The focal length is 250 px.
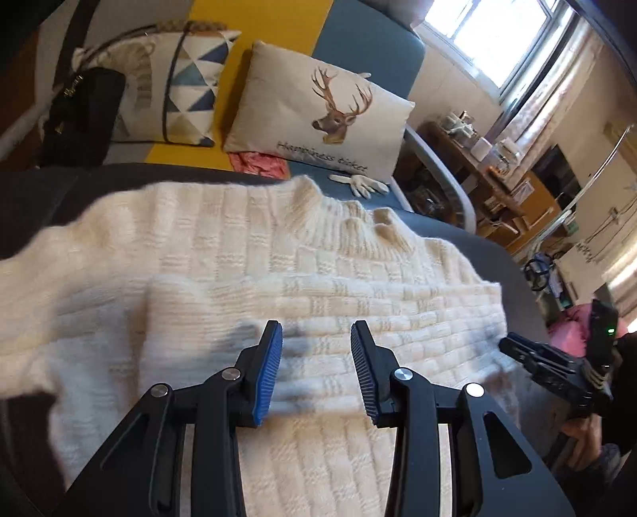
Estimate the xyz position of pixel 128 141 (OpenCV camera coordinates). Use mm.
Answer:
(-480, -321, 436)

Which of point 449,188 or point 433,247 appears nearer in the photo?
point 433,247

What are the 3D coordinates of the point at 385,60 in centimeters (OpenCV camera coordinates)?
(22.6, -64.3, 54.2)

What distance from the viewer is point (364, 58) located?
524 millimetres

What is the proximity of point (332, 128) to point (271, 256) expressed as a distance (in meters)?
0.510

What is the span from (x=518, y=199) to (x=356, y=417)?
1286mm

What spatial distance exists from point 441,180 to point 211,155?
614mm

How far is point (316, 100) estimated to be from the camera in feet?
1.631

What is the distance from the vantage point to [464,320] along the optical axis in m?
0.230

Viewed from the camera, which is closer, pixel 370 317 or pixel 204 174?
pixel 370 317

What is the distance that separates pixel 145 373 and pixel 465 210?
66.6 cm

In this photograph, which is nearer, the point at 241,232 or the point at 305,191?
the point at 241,232

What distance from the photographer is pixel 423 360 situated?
0.179 m

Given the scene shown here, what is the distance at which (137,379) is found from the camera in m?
0.098

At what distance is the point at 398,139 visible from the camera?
640 mm

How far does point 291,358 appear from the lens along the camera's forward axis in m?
0.147

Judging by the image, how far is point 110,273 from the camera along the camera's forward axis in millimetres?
120
